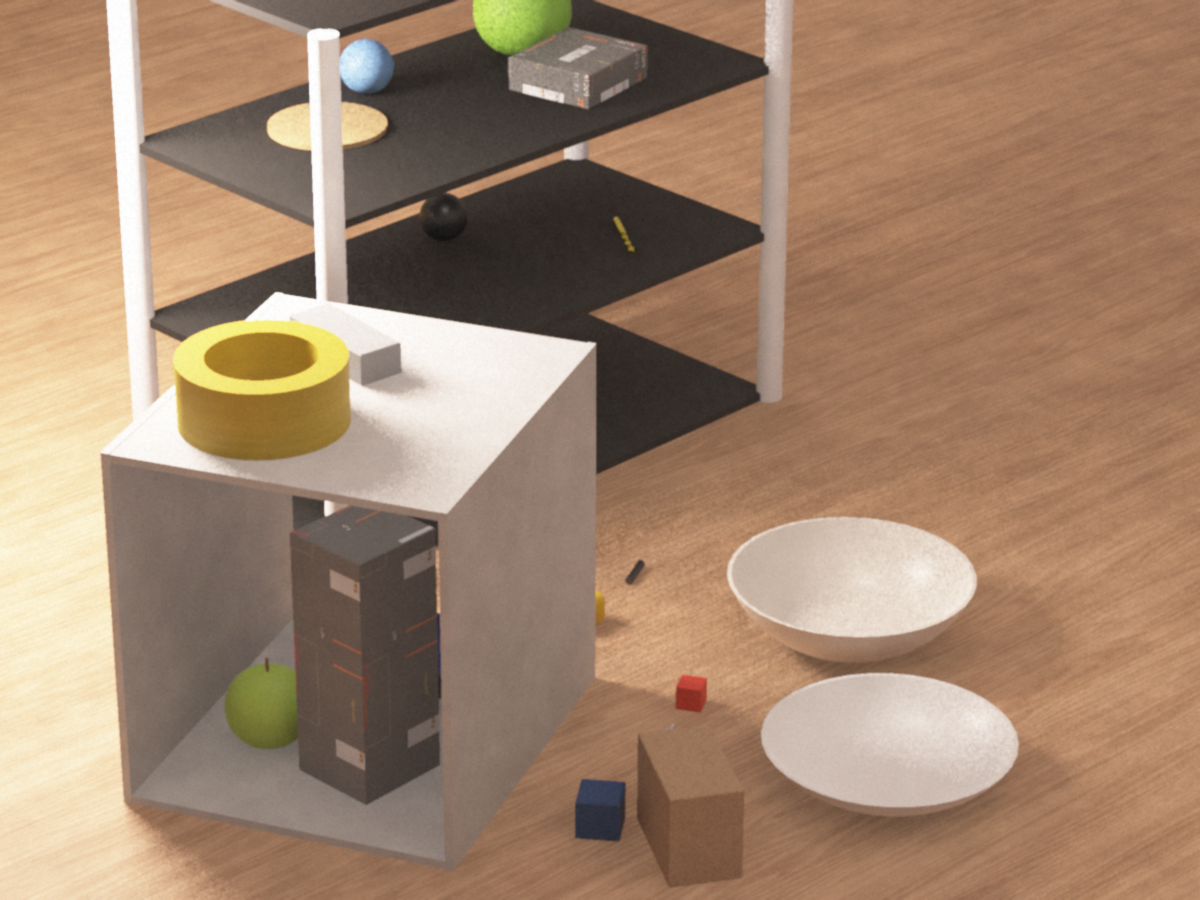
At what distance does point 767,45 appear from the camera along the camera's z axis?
2.853 metres

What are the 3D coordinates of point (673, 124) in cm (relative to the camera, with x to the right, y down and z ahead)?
(7.4, -32.7, 356.2)

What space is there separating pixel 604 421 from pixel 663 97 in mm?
297

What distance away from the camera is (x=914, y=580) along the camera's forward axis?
8.768ft

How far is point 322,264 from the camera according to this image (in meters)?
2.568

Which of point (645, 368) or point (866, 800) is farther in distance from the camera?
point (645, 368)

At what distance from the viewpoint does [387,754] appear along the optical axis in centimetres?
241.3

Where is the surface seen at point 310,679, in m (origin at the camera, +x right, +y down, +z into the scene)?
(-0.197, 0.156, 2.409)

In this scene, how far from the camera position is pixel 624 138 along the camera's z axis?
352.8cm

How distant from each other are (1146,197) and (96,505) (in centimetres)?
112.5

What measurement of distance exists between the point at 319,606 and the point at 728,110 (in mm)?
1341

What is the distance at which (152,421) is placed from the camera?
235.0 centimetres

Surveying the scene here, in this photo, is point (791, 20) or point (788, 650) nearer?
point (788, 650)

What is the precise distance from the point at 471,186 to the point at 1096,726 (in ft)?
3.636

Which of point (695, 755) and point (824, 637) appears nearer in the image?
point (695, 755)

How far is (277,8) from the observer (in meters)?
2.546

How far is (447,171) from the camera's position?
2657 mm
